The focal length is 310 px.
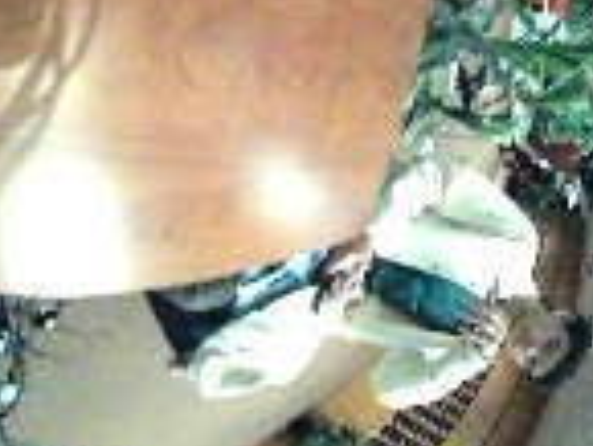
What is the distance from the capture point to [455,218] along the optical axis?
80.9 cm

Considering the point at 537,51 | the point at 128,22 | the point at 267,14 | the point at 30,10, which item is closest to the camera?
the point at 30,10

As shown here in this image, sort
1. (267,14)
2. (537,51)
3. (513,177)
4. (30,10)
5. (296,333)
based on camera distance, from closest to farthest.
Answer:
(30,10) → (267,14) → (537,51) → (296,333) → (513,177)

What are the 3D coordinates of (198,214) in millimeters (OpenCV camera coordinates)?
(-74, -3, 242)

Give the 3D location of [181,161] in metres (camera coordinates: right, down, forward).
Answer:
(-0.078, -0.037, 0.205)

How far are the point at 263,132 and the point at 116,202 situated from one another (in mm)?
120

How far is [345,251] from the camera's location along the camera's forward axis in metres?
0.692

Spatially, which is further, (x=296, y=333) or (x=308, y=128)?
(x=296, y=333)

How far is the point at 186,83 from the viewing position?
0.172 metres

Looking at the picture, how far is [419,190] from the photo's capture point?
30.70 inches

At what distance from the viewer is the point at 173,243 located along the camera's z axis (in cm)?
24.2

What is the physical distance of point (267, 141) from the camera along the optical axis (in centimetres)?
24.4

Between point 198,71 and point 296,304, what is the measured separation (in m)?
0.549

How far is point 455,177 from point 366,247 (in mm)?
336

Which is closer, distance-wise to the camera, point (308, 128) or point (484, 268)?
point (308, 128)

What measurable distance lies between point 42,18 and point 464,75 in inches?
38.20

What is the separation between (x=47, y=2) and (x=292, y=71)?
178 mm

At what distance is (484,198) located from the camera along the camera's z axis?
0.783 metres

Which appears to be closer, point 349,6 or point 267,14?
point 267,14

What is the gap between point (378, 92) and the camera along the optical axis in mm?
312

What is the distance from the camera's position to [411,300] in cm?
84.1

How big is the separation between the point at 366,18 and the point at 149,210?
25.2cm

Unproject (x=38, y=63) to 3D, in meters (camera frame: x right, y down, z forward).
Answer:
(-0.135, -0.064, 0.113)
